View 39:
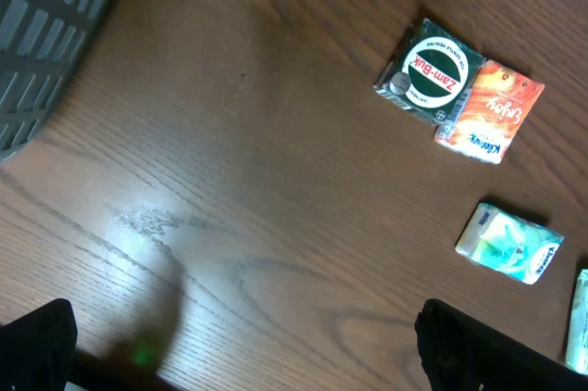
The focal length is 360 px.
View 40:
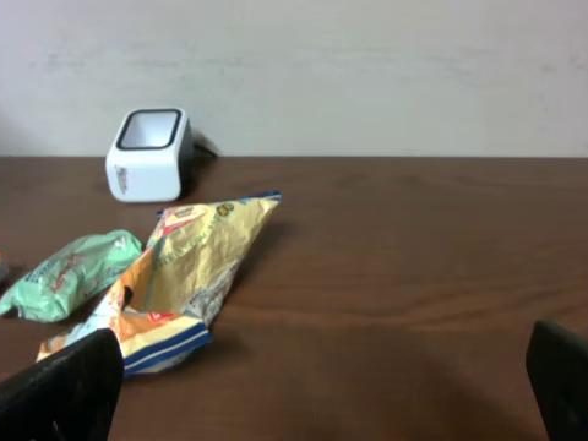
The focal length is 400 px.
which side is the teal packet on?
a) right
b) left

b) left

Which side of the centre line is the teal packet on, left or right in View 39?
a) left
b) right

b) right

